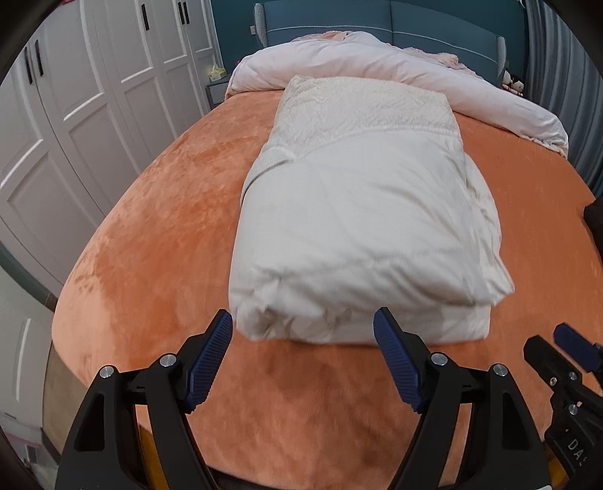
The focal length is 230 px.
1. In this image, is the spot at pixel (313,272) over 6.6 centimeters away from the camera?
Yep
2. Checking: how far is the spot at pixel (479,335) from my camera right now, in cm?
Roughly 16 centimeters
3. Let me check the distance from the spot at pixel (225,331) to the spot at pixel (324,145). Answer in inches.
Roughly 7 inches
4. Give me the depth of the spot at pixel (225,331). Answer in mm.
Roughly 101 millimeters
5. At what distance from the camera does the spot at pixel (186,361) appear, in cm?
Roughly 7 centimeters
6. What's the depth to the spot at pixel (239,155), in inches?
Roughly 18 inches
